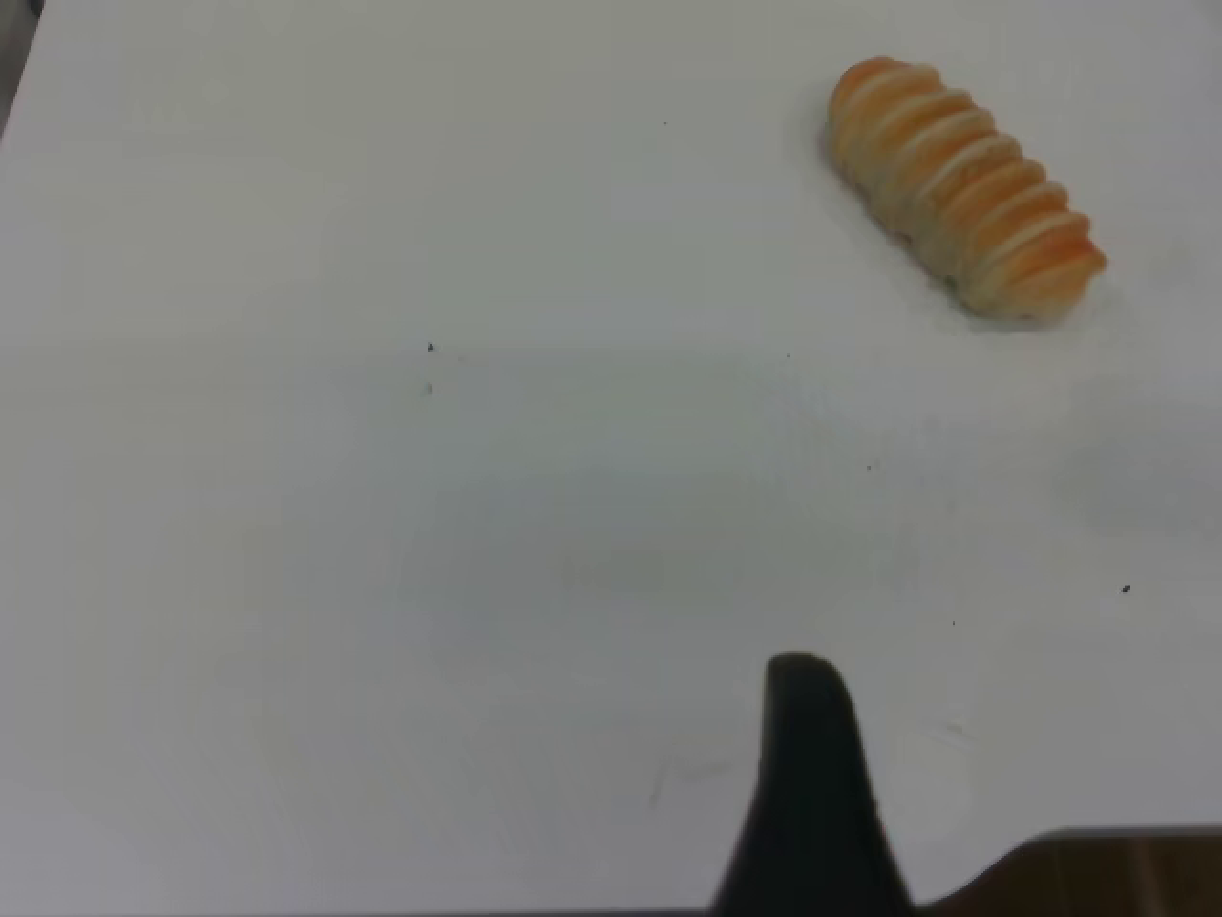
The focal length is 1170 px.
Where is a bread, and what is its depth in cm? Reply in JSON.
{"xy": [948, 182], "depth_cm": 49.5}
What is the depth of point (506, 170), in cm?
54.5
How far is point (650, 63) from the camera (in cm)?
57.9
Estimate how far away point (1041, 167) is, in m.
0.503
